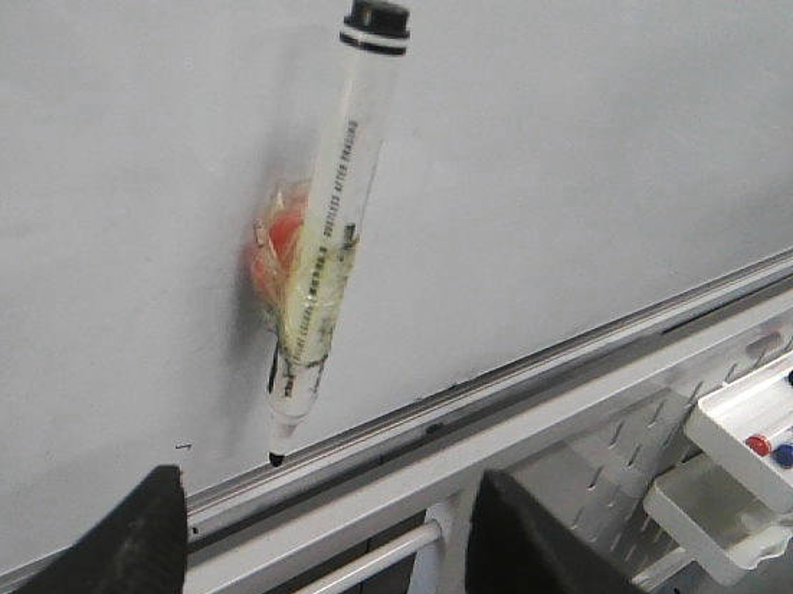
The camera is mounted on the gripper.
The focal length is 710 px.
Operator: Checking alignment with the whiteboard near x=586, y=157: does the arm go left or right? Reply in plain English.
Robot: Relative to the gripper, the whiteboard near x=586, y=157 is on the right.
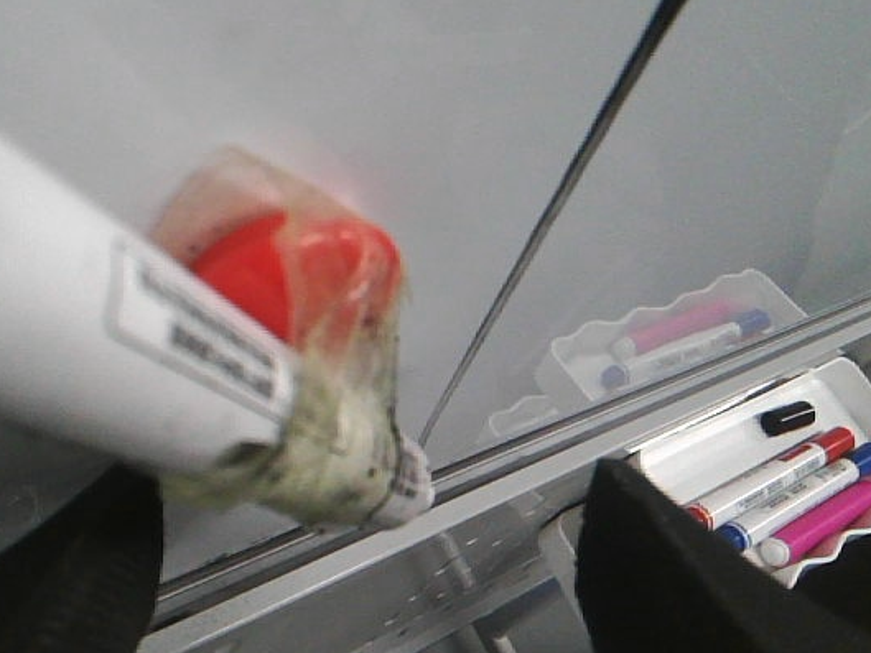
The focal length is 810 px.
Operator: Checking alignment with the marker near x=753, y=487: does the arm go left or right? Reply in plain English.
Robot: Relative to the gripper, the marker near x=753, y=487 is on the right.
